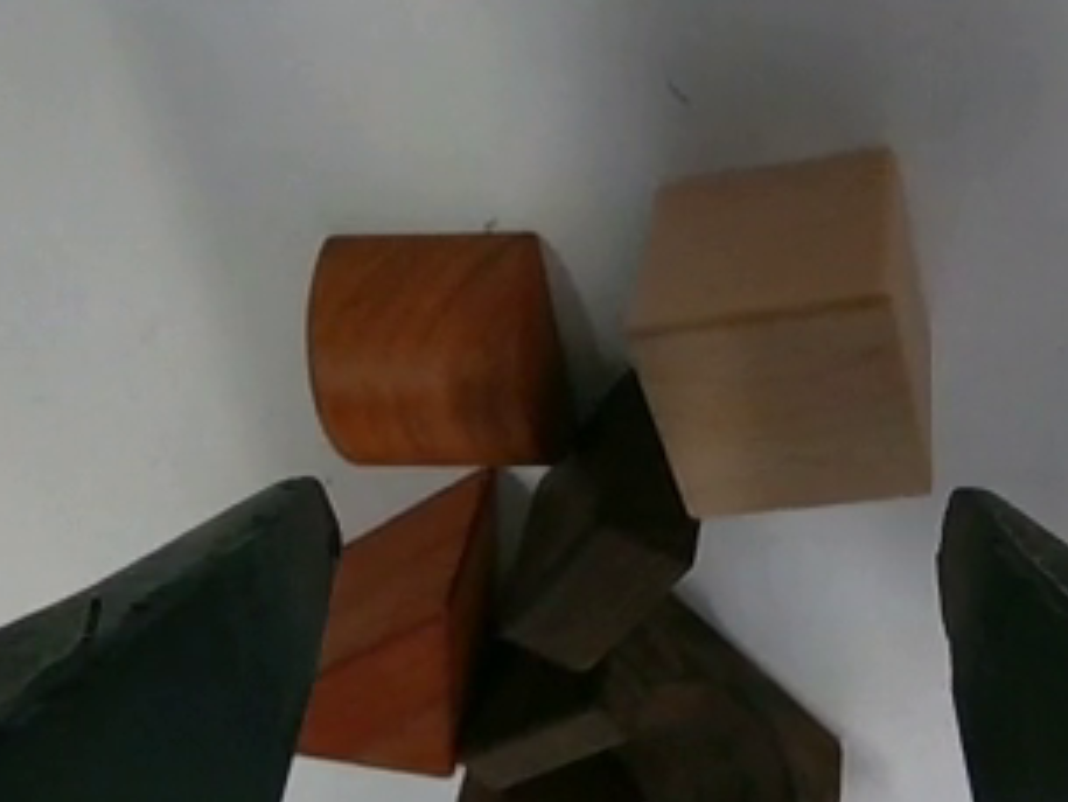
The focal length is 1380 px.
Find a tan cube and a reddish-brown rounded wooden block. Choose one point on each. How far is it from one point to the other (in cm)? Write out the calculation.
Tan cube: pixel (779, 344), depth ≈ 14.7 cm
Reddish-brown rounded wooden block: pixel (435, 365), depth ≈ 17.5 cm
Gap in the image plane ≈ 4.2 cm
Depth gap = 17.5 − 14.7 = 2.8 cm
Distance = √(gap in the image plane² + depth gap²) = √(4.2² + 2.8²) = 5.0 cm
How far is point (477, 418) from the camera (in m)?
0.178
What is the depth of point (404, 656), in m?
0.193
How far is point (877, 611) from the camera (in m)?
0.217
